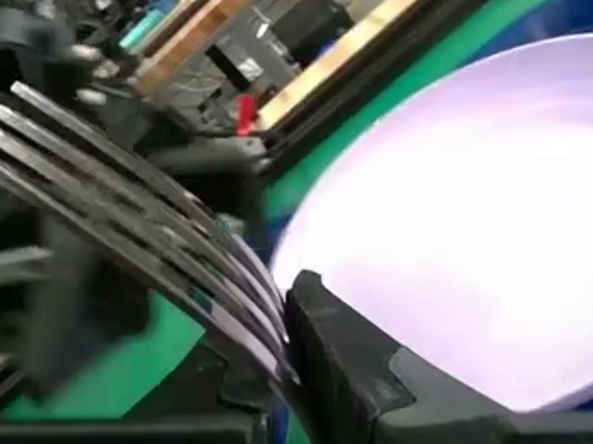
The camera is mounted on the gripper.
Pixel (310, 75) is at a depth of 63 cm.
Looking at pixel (346, 166) and pixel (349, 356), the one further back is pixel (346, 166).
From the look of it, pixel (310, 297) is 9 cm from the camera.
Pixel (168, 313) lies at roughly 50 cm from the camera.
